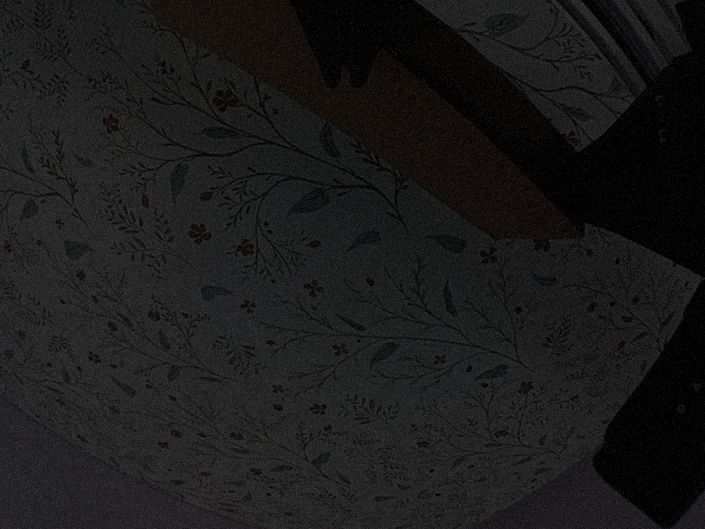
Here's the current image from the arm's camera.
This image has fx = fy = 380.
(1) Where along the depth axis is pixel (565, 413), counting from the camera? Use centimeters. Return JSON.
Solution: {"result_cm": 36.7}
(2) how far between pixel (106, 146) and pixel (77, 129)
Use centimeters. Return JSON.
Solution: {"result_cm": 3.0}
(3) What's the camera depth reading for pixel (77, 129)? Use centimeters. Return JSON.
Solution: {"result_cm": 21.2}
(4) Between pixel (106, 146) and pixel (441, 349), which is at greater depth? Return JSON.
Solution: {"result": "pixel (441, 349)"}
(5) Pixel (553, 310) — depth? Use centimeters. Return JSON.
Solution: {"result_cm": 29.4}
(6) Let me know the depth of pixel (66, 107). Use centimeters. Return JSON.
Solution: {"result_cm": 20.3}
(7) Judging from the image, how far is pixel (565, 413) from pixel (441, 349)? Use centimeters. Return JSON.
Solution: {"result_cm": 20.9}
